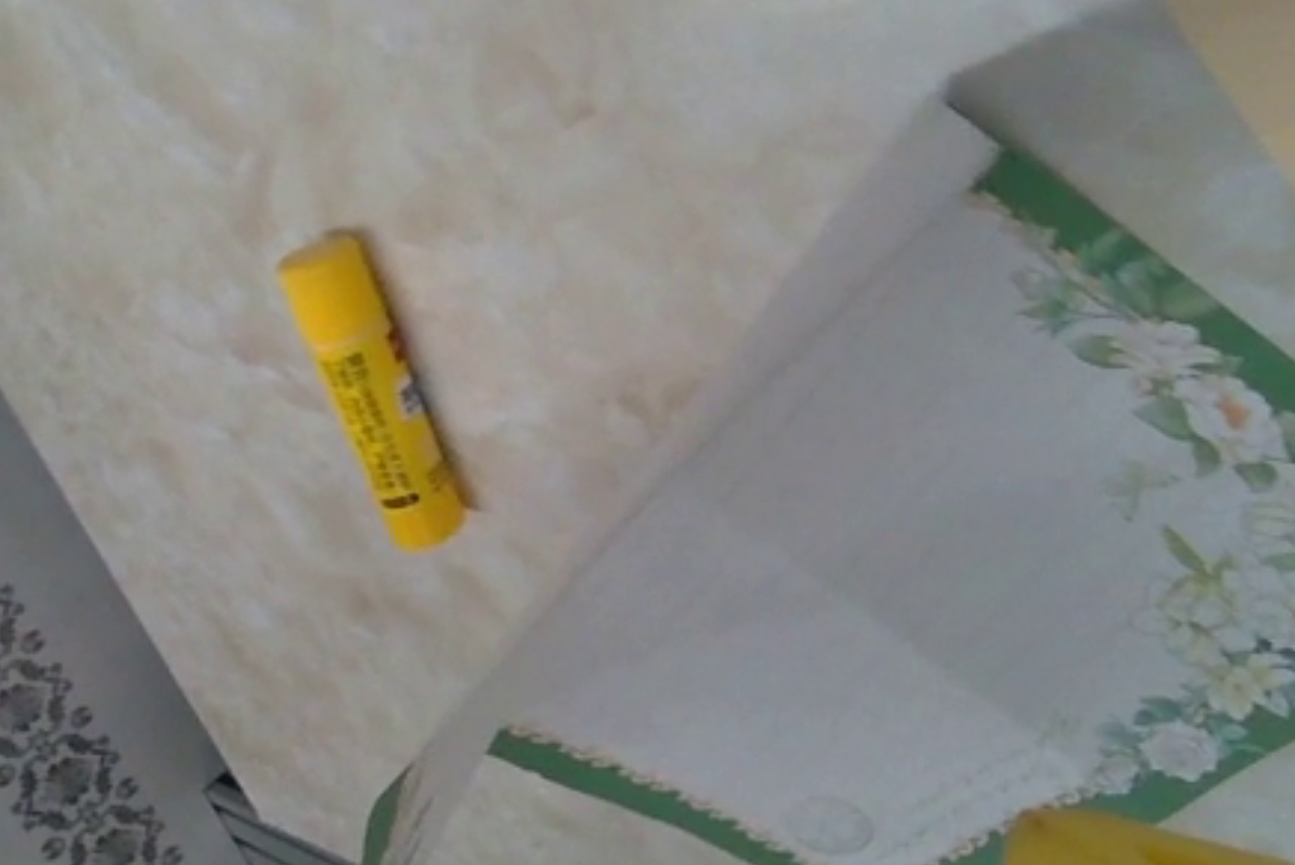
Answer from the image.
1. Need the yellow glue stick's length. (Unit: cm)
10
2. Is the yellow glue stick's width under 6.1 cm?
Yes.
